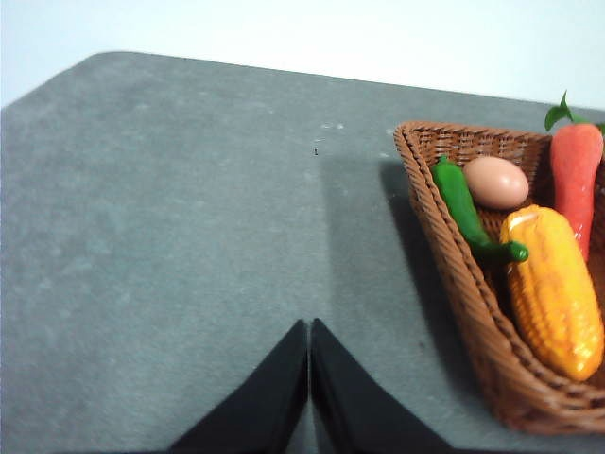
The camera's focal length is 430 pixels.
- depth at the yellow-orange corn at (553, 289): 10 in
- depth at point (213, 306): 11 in
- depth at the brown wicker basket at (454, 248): 10 in
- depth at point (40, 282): 11 in
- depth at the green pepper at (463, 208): 13 in
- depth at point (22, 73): 27 in
